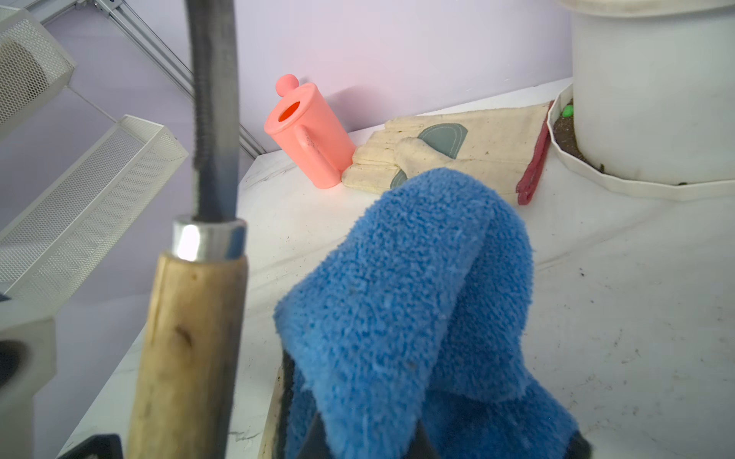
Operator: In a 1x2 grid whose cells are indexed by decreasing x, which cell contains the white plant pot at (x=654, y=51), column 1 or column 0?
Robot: Column 0
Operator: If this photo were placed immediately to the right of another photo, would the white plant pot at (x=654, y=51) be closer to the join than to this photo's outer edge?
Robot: No
